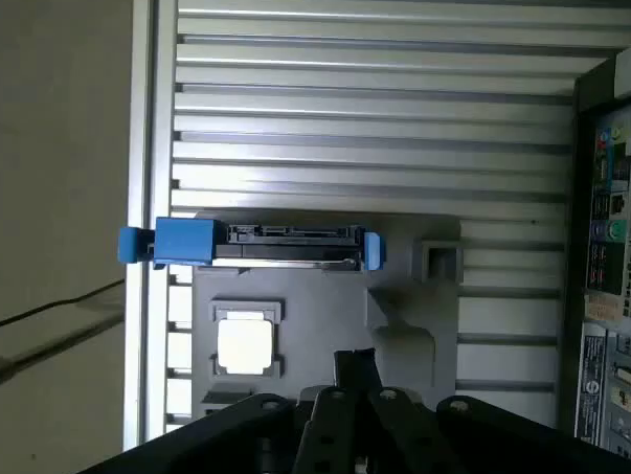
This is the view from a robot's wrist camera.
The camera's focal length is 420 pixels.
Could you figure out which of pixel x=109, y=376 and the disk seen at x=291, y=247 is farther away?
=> Pixel x=109, y=376
